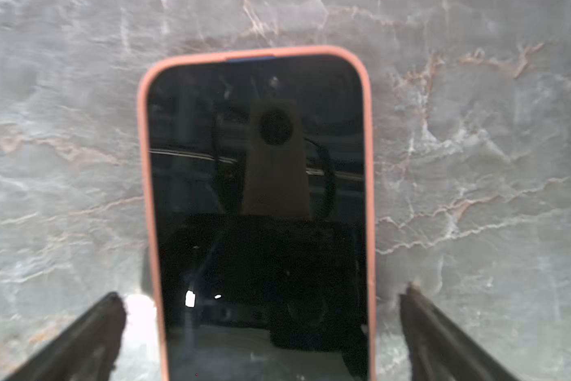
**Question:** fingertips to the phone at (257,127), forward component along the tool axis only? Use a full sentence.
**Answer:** The approach depth from the fingertips to the phone is about 2.7 centimeters.

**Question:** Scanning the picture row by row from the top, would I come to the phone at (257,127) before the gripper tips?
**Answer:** Yes.

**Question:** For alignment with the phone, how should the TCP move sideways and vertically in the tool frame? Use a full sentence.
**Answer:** You point straight at the phone after moving 0.0 centimeters to the right and 5.1 centimeters up.

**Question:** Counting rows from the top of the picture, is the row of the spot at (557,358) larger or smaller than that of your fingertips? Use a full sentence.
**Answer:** The row number is larger for the spot at (557,358).

